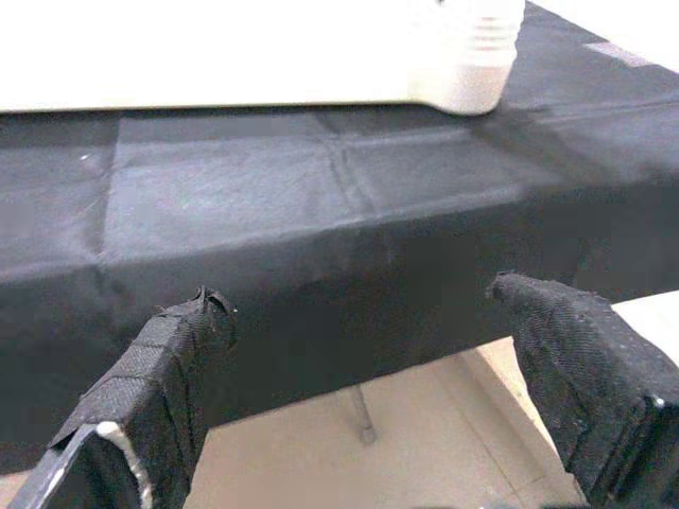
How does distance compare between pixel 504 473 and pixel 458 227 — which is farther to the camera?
pixel 504 473

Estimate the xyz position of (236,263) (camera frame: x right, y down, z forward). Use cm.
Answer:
(-5.1, 0.6, 21.4)

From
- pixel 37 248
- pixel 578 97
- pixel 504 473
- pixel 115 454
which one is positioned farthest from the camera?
pixel 504 473

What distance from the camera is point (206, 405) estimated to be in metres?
0.087

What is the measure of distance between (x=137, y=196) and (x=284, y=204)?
79 mm

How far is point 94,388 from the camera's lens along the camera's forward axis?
6.7 centimetres

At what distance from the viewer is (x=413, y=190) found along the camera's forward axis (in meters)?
0.251

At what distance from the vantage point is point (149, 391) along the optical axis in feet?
0.219

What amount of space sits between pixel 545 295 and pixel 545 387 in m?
0.018

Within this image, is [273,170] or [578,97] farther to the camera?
[578,97]

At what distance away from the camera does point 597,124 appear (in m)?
0.322

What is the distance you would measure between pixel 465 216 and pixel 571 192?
74mm

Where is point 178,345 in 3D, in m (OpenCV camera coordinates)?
(-0.028, 0.017, 0.077)

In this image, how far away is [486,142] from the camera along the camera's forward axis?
0.293 meters

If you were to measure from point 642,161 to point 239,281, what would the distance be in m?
0.275

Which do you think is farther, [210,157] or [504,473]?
[504,473]

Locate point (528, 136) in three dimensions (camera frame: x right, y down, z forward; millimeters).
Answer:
(134, -82, 302)

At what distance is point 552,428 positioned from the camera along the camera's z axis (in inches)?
3.22

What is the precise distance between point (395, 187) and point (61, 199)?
181mm

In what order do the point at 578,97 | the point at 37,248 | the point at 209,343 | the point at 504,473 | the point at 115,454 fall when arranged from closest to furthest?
the point at 115,454
the point at 209,343
the point at 37,248
the point at 578,97
the point at 504,473

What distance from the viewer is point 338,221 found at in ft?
0.749

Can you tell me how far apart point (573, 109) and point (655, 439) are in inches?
13.35

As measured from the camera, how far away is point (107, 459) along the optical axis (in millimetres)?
61
